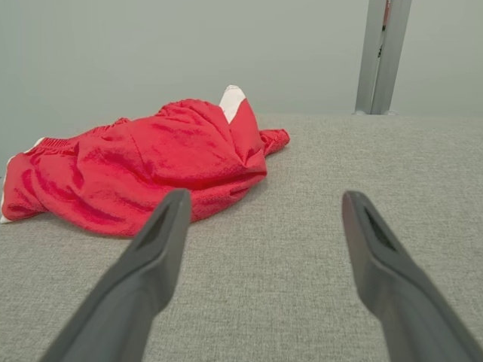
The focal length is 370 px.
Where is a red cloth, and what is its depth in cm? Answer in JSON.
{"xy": [95, 177], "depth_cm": 28.4}
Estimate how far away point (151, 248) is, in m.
0.08
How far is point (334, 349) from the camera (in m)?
0.20
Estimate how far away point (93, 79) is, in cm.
75.8
